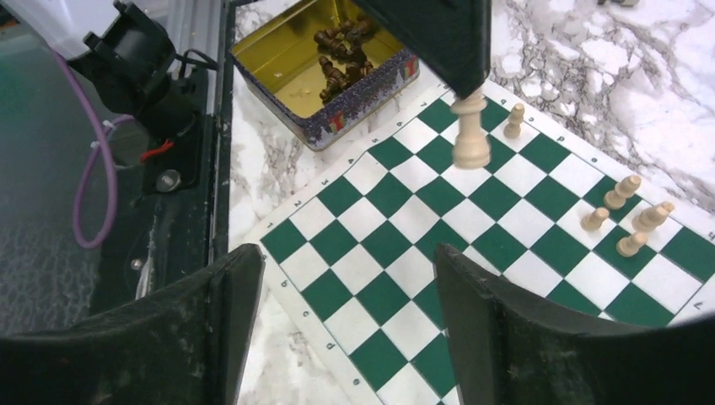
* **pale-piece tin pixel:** Pale-piece tin not found.
* **the dark-piece tin camera range (cm):** 48.8
